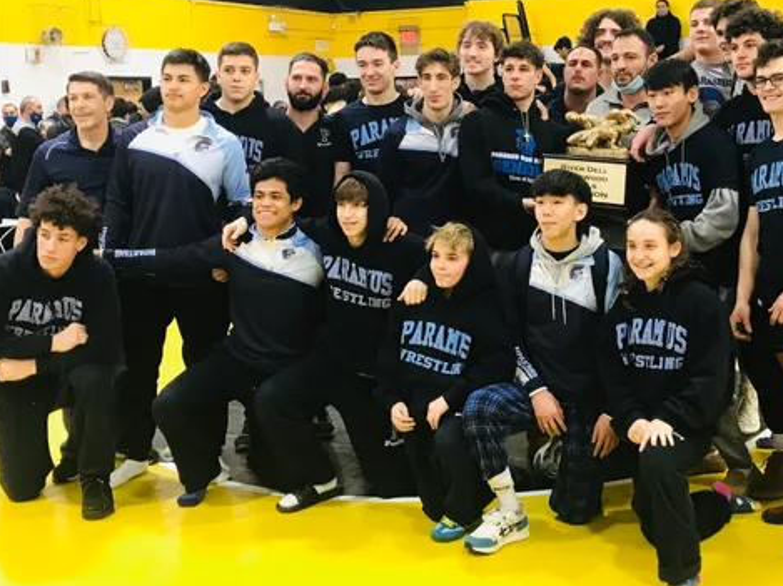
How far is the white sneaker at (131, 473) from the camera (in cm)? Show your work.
Opposite edges: (110, 484), (148, 462)
Real size parallel to the image plane: about 19.4 cm
Size in the image = sqrt((148 - 110)^2 + (484 - 462)^2) = 44 px
Focal length: about 990 px
Distance from the camera = focal length * real size / size in the image = 990 * 19.4 / 44 = 436.5 cm
